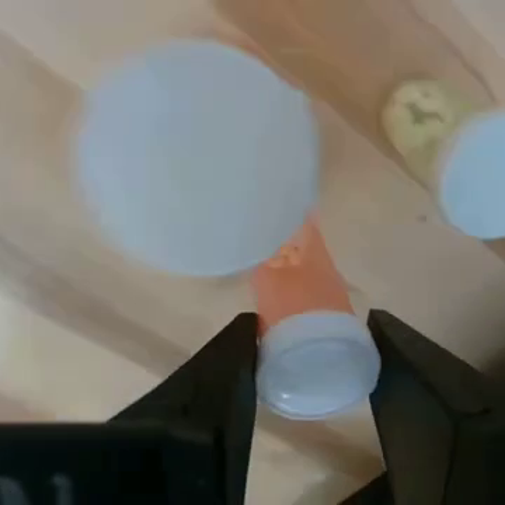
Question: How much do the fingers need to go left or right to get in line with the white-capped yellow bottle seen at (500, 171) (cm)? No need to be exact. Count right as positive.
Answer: 4

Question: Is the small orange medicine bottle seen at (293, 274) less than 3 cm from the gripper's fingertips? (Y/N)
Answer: Y

